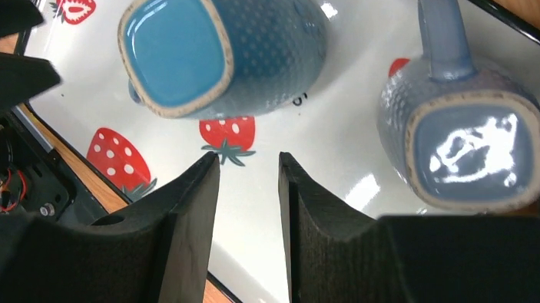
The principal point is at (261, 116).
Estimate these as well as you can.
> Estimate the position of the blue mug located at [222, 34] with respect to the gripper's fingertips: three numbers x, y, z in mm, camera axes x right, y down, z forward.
(-8, -49, -31)
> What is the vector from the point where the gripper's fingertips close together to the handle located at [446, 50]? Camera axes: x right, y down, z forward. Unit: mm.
(76, -45, -25)
